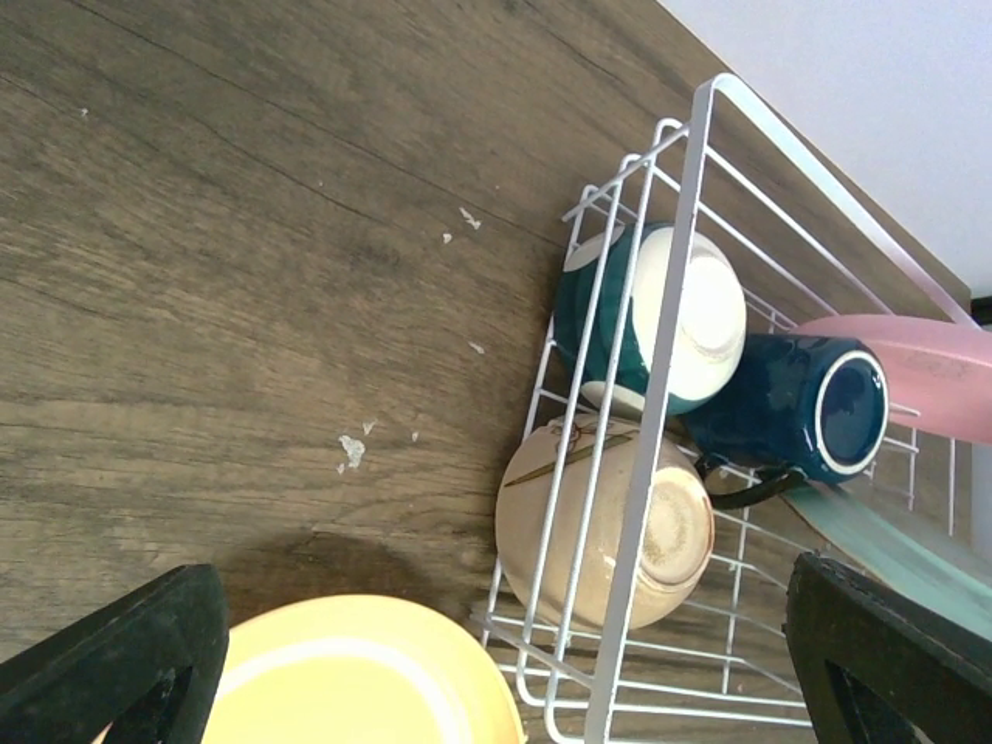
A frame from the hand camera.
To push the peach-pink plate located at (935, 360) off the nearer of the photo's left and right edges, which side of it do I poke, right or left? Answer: left
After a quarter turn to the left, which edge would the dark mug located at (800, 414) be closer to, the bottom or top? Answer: top
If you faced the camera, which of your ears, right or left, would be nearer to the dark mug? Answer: left
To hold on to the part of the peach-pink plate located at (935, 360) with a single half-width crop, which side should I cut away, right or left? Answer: left
